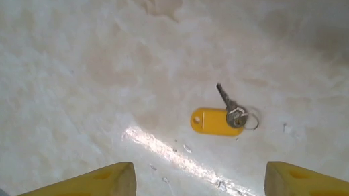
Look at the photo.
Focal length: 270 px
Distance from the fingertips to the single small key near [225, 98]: 14.4cm.
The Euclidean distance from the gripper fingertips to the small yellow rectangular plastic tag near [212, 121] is 14.4cm.
